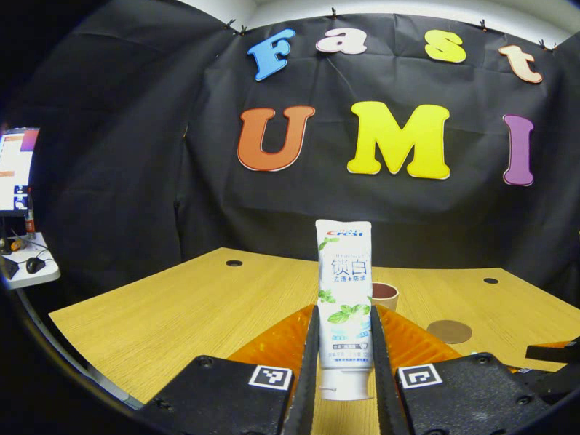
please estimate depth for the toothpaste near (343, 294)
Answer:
124 millimetres
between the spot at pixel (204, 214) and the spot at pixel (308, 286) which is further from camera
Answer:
The spot at pixel (204, 214)
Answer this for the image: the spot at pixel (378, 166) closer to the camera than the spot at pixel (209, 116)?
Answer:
Yes
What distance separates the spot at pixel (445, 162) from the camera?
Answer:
600 millimetres
